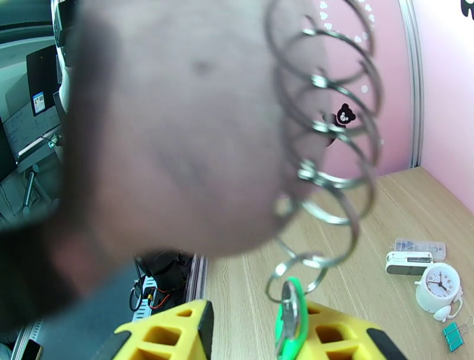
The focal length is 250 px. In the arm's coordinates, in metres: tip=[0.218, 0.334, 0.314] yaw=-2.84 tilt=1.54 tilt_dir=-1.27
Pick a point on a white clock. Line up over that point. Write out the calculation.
White clock: at (437, 288)
Going straight down, the gripper lands: below the picture
Error right in the picture: about 0.287 m
Error up in the picture: about 0.118 m
Picture right, in the arm's axes = (cos(yaw), sin(yaw)) = (cos(-2.84), sin(-2.84)) = (-0.955, -0.297)
Picture up, in the arm's axes = (-sin(yaw), cos(yaw)) = (0.297, -0.955)
Move = error right * picture right + error up * picture up = 0.287 * (-0.955, -0.297) + 0.118 * (0.297, -0.955) = (-0.239, -0.198) m
Target = tip + move = (0.218, 0.334) + (-0.239, -0.198) = (-0.021, 0.136) m
Length of the move = sqrt((-0.239)^2 + (-0.198)^2) = 0.310 m
Lined up before the move (within 0.02 m)? 0.310 >= 0.02, so no
